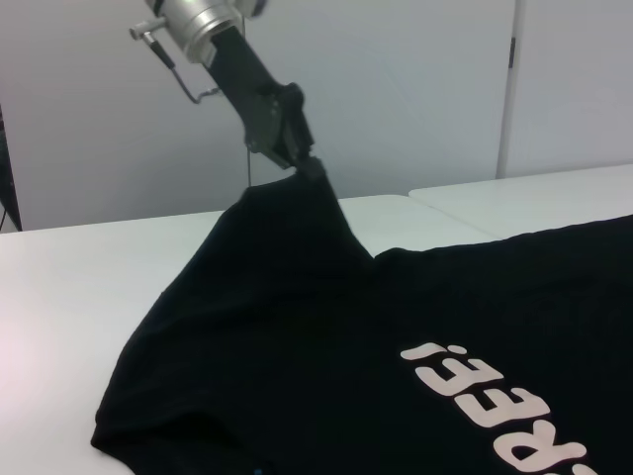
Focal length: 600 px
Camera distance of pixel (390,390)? 39 centimetres
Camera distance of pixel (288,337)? 45 centimetres
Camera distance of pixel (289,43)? 85 centimetres
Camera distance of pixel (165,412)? 36 centimetres
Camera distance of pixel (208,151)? 90 centimetres
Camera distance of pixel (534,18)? 92 centimetres
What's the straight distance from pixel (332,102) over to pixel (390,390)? 58 centimetres
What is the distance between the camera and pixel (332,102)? 89 centimetres
